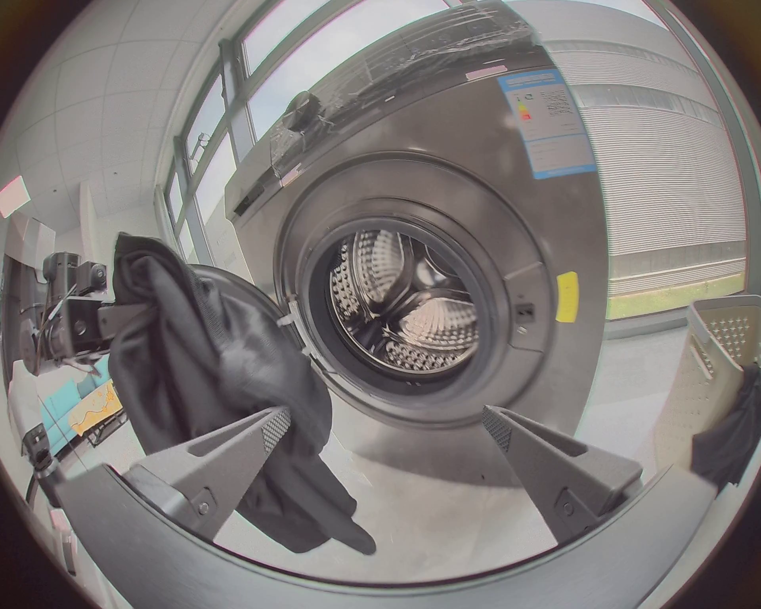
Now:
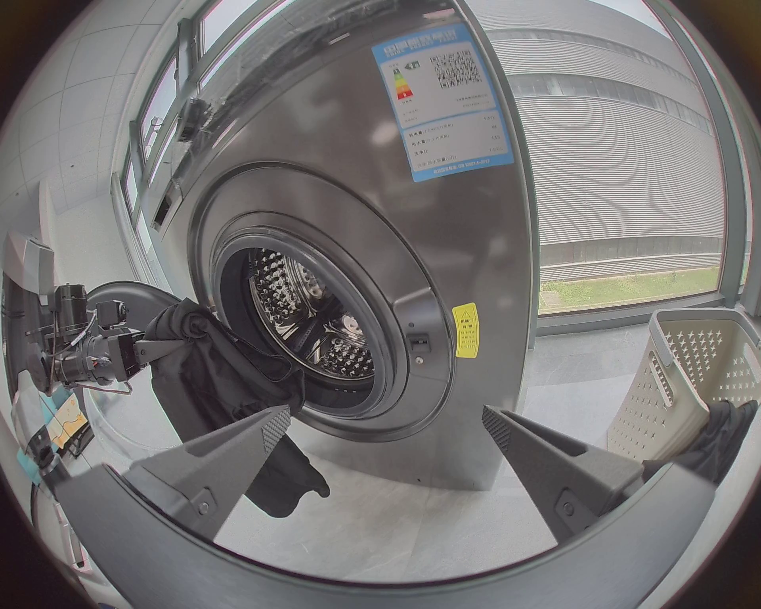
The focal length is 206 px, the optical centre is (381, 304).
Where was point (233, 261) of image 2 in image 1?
[331, 249]
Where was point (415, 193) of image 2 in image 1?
[534, 186]
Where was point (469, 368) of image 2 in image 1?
[567, 334]
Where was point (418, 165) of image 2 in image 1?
[537, 168]
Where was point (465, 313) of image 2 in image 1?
[567, 281]
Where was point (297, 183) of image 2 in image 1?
[429, 173]
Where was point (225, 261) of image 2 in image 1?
[326, 247]
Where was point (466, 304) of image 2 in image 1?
[569, 273]
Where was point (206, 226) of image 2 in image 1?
[306, 211]
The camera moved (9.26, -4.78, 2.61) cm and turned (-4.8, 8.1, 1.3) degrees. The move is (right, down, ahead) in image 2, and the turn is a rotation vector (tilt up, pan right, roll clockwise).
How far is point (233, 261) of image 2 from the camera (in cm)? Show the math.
In image 1: (331, 249)
Lens distortion: too large to triangulate
Depth by eye ≈ 25.9 cm
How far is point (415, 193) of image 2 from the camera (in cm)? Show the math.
In image 1: (534, 186)
Lens distortion: too large to triangulate
Depth by eye ≈ 12.9 cm
